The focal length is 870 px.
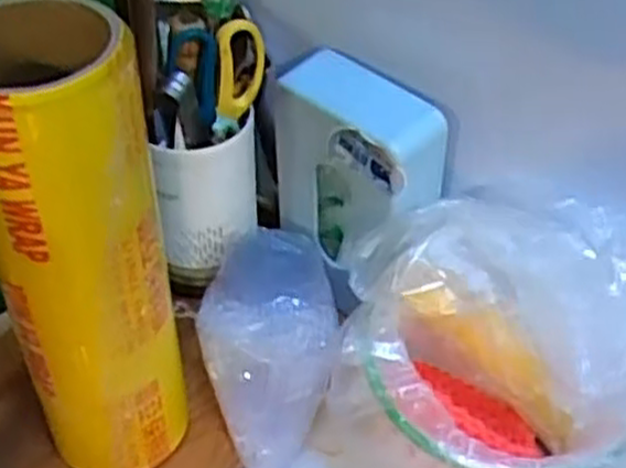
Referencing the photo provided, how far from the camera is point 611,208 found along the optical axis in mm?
525

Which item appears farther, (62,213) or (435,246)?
(435,246)

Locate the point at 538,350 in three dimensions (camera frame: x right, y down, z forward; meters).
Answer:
(0.138, 0.071, 0.534)

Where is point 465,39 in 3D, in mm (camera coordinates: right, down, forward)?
(97, -124, 554)

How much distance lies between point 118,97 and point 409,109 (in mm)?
240

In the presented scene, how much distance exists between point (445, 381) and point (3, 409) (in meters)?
0.316

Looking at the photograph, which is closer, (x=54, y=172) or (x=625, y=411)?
(x=54, y=172)

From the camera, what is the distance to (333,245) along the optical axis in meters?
0.682

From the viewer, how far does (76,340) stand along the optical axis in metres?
0.489

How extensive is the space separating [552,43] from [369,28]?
0.135m

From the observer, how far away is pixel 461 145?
71.7 cm

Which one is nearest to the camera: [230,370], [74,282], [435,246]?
[74,282]

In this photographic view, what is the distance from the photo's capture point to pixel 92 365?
1.655 feet

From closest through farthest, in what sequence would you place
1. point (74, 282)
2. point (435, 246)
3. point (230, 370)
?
point (74, 282), point (435, 246), point (230, 370)

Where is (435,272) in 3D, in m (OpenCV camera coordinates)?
(0.073, 0.023, 0.516)

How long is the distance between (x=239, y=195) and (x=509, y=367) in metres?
0.227

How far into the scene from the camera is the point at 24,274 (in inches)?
17.66

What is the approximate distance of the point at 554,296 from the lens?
1.660 ft

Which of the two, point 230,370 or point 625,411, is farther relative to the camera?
point 230,370

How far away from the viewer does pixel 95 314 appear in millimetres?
473

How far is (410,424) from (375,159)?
165 mm

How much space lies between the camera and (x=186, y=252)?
66.8 centimetres

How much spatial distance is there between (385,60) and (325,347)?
21.4 cm
